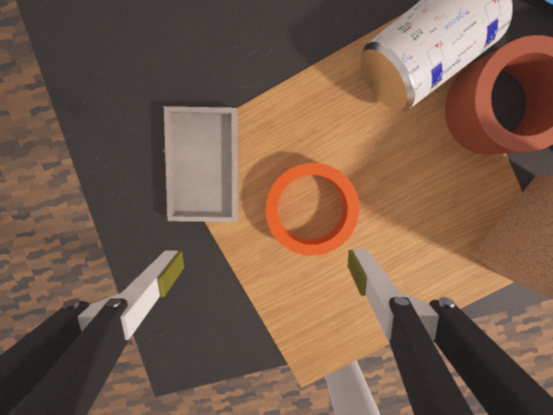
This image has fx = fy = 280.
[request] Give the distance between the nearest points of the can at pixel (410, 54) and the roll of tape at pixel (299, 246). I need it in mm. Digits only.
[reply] 83
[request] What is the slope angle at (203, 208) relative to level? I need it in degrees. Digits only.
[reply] 0
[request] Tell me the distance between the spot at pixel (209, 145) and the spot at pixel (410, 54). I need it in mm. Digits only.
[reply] 210
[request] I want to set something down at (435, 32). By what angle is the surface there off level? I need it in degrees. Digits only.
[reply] 6
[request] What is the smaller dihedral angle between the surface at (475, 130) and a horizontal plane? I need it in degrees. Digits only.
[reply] 90
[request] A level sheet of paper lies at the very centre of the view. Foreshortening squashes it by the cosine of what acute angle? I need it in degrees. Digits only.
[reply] 7
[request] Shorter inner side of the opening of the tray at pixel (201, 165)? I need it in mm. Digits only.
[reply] 66
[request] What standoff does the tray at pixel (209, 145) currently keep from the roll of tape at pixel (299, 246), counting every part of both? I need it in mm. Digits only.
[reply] 32
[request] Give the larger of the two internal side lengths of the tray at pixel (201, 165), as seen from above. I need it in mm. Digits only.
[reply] 112
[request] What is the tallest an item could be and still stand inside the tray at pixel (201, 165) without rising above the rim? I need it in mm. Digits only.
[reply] 10
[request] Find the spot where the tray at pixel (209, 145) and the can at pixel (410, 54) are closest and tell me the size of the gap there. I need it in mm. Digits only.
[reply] 134
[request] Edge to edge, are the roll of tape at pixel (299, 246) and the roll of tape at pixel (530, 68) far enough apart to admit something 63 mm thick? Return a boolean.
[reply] true
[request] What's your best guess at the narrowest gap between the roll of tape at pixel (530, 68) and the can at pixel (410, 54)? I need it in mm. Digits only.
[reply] 7
